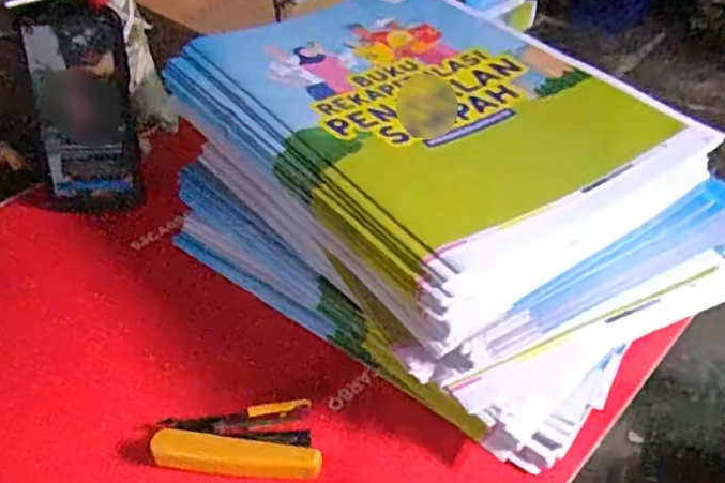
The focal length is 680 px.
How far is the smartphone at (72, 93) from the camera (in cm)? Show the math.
Opposite edges: (64, 0), (103, 210)
Actual span parallel to the image plane ≈ 17.2 cm
Span in the image = √((103 - 64)² + (210 - 0)²) = 214 px
Depth = focal length × actual span / span in the image = 680 × 17.2 / 214 = 54.7 cm
